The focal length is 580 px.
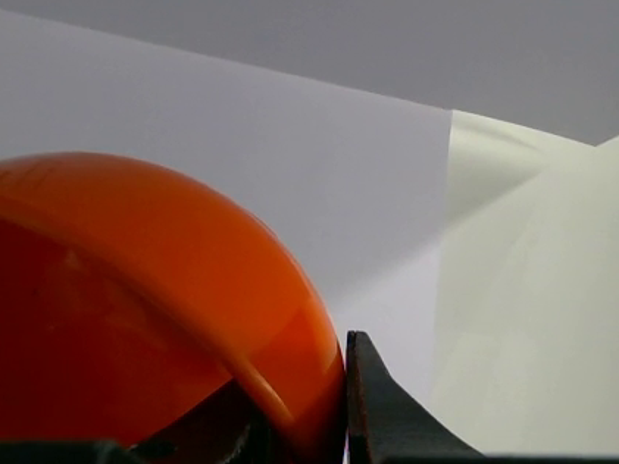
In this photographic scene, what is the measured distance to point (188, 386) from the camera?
0.17 m

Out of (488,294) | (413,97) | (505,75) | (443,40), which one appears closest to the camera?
(443,40)

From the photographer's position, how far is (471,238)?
1128 mm

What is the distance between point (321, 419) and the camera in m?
0.10

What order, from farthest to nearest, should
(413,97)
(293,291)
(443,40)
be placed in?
(413,97) > (443,40) > (293,291)

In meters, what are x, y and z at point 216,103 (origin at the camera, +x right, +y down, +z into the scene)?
(-0.146, -0.204, 0.943)

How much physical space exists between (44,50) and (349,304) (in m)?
0.60

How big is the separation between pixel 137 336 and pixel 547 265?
1145 mm

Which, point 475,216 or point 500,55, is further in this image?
point 475,216

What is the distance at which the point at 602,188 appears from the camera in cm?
124.6

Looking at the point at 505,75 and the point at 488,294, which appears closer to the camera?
the point at 505,75

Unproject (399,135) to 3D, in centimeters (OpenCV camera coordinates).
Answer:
(16.1, -17.1, 103.1)

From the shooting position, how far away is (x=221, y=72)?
3.134ft

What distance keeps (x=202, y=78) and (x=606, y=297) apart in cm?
93.7

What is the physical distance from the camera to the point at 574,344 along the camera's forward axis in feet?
3.79

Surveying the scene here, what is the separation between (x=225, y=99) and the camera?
949mm

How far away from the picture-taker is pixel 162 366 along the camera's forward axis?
0.546ft

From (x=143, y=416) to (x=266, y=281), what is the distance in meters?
0.09

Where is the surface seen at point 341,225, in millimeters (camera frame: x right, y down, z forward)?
(55, -10, 966)

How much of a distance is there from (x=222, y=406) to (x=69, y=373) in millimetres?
91

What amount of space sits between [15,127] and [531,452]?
105.8cm

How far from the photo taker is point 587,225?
47.94 inches

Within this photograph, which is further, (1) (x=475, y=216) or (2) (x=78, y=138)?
(1) (x=475, y=216)
